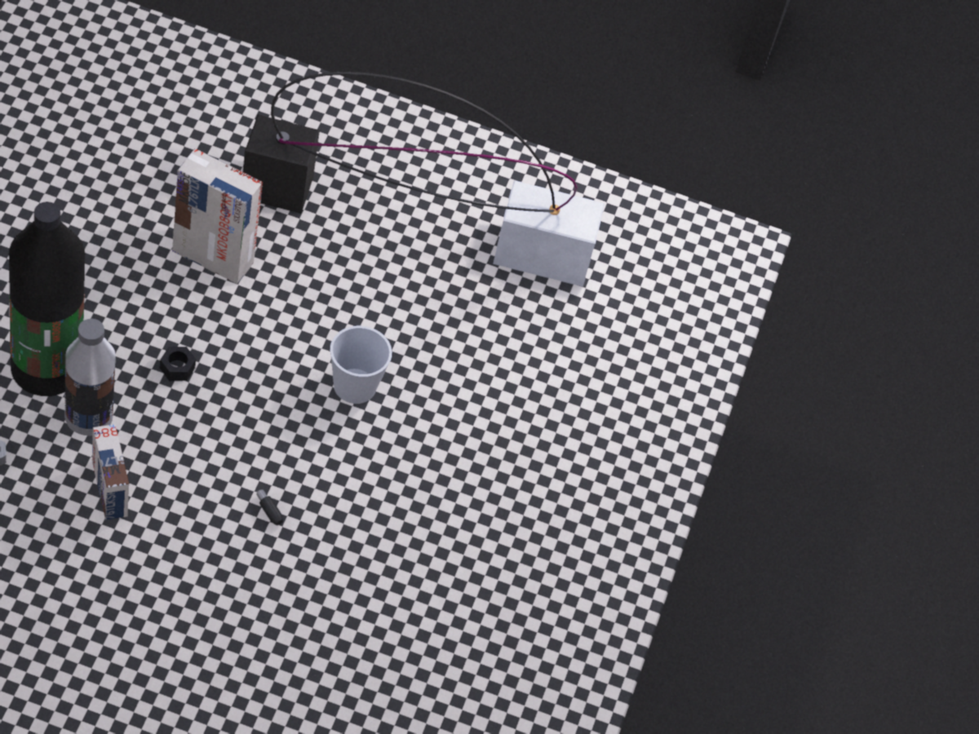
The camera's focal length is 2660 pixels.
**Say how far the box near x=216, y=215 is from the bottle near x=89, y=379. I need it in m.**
0.30 metres

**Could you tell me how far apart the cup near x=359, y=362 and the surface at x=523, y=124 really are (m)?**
1.19 metres

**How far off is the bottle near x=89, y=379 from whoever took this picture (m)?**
3.14 metres

